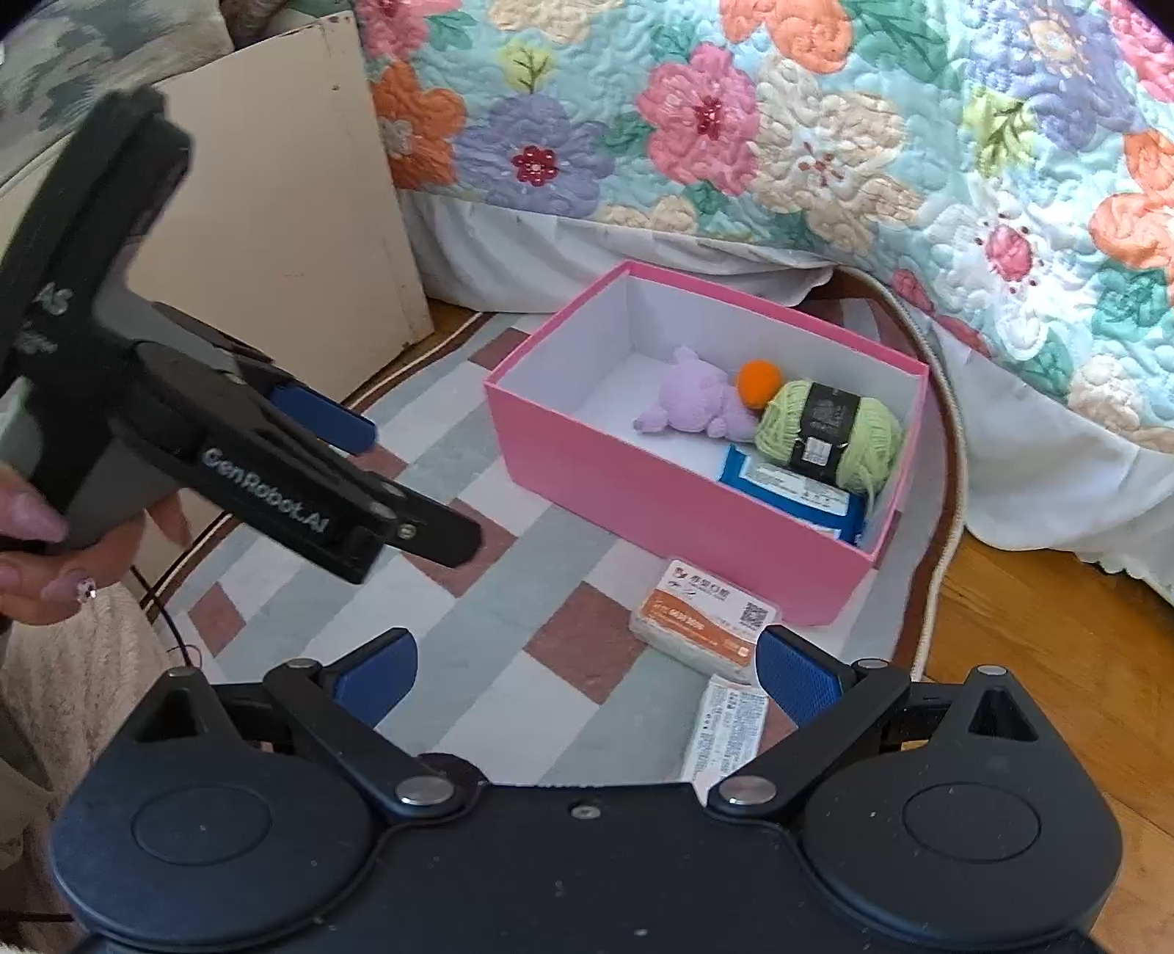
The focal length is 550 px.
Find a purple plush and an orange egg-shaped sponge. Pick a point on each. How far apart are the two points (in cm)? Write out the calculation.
Purple plush: pixel (698, 398), depth ≈ 45.2 cm
Orange egg-shaped sponge: pixel (760, 379), depth ≈ 42.3 cm
Difference in the image plane ≈ 4.9 cm
Depth difference = 45.2 - 42.3 = 2.9 cm
Straight-line distance = √(difference in the image plane² + depth difference²) = √(4.9² + 2.9²) = 5.7 cm
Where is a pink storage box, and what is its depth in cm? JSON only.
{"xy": [569, 395], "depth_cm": 48.4}
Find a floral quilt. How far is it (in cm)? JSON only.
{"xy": [976, 153], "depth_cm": 24.5}
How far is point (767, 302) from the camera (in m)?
0.415
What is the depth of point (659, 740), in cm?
32.9
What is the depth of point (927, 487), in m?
0.406
